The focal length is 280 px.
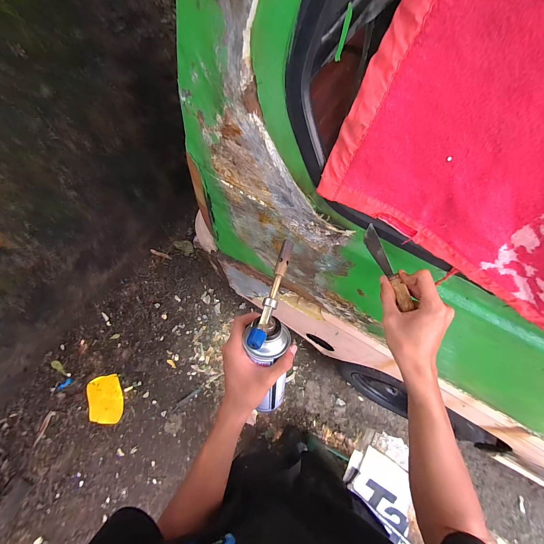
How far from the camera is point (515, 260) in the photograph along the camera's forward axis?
31.4cm

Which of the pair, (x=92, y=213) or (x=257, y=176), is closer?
(x=257, y=176)

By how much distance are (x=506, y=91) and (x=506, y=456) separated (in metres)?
1.16

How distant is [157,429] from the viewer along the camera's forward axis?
1194mm

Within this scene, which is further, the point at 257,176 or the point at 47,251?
the point at 47,251

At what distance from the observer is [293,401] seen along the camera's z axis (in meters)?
1.30

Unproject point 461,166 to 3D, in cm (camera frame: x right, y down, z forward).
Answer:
(19.0, -10.6, 27.7)

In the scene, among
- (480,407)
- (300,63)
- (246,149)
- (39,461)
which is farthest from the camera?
(39,461)

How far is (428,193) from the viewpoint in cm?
31.4

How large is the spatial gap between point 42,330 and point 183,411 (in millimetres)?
722

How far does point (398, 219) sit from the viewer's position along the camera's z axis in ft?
1.16

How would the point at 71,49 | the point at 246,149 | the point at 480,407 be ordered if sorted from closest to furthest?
1. the point at 246,149
2. the point at 480,407
3. the point at 71,49

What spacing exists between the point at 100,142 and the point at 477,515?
1.51 m

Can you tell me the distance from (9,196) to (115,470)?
3.634 ft

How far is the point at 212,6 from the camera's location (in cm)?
29.8

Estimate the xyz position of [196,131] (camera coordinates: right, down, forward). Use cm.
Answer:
(-12.0, -22.3, 43.9)

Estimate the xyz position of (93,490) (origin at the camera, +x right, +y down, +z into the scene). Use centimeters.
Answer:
(-70.8, 86.6, 109.7)

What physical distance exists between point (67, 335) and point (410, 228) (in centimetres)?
155.6

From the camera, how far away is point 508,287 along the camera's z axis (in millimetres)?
335

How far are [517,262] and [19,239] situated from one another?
138.7 centimetres

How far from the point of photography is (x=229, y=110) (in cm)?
37.0

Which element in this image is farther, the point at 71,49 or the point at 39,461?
the point at 39,461

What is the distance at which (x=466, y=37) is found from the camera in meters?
0.22
